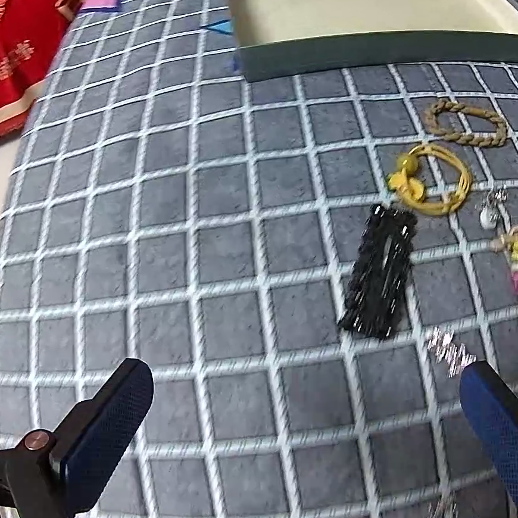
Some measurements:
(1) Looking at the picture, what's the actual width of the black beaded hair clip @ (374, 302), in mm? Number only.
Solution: 31
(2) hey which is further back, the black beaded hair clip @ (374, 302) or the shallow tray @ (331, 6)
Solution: shallow tray
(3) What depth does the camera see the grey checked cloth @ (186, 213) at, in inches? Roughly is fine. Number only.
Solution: 9
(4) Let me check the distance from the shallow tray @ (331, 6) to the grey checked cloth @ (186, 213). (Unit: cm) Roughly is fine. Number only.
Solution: 26
